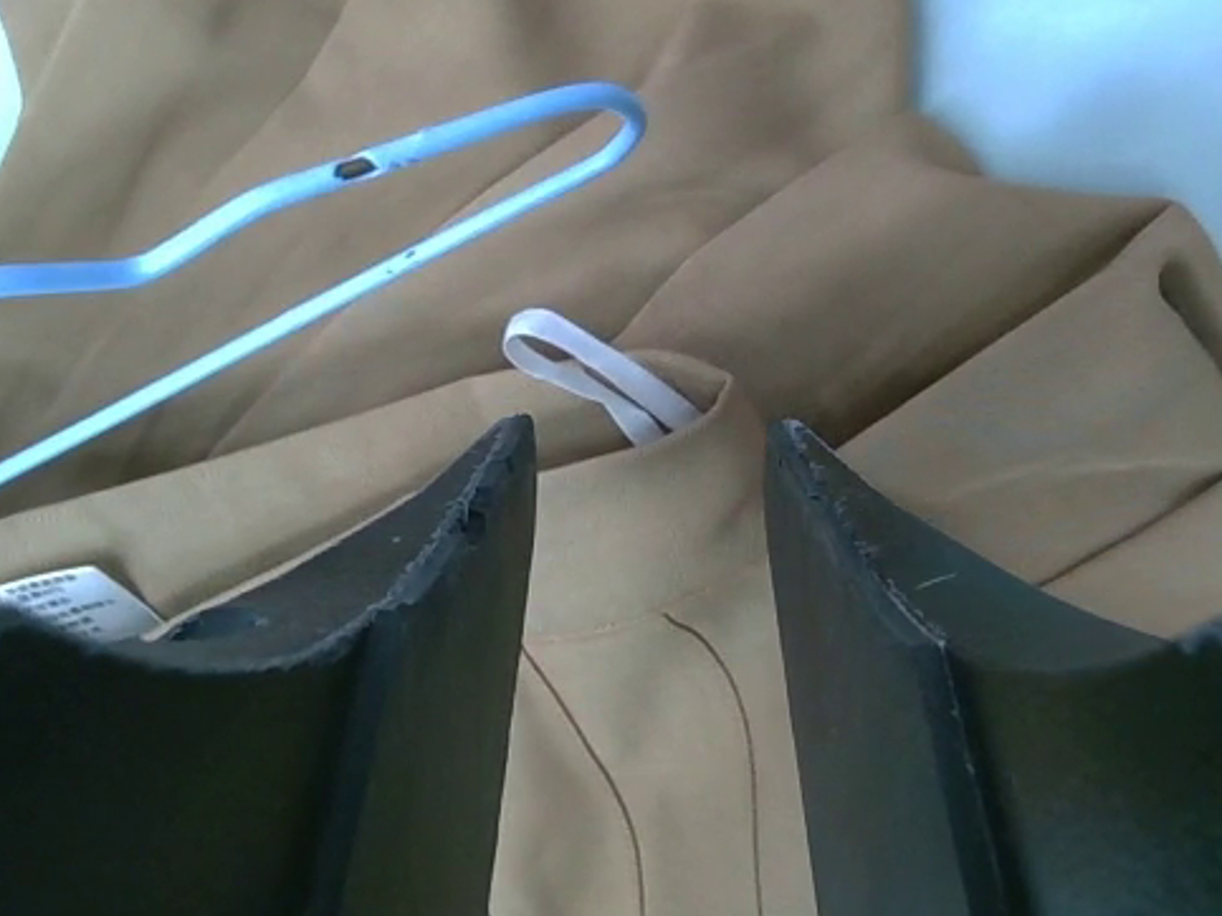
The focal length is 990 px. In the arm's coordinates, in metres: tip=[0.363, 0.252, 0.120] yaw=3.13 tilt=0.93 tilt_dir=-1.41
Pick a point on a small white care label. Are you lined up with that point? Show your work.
Small white care label: pixel (84, 603)
Spot straight below the gripper: (712, 412)
Gap right in the image ≈ -0.141 m
Gap up in the image ≈ -0.043 m
Image right, in the arm's axes = (cos(yaw), sin(yaw)) = (cos(3.13), sin(3.13)) = (-1.000, 0.012)
Image up, in the arm's axes = (-sin(yaw), cos(yaw)) = (-0.012, -1.000)
Move = gap right × image right + gap up × image up = -0.141 × (-1.000, 0.012) + (-0.043) × (-0.012, -1.000) = (0.142, 0.041) m
Target = tip + move = (0.363, 0.252) + (0.142, 0.041) = (0.505, 0.293) m
Distance to move = √(0.142² + 0.041²) = 0.148 m
Lined up (within 0.02 m)? 0.148 ≥ 0.02, so no
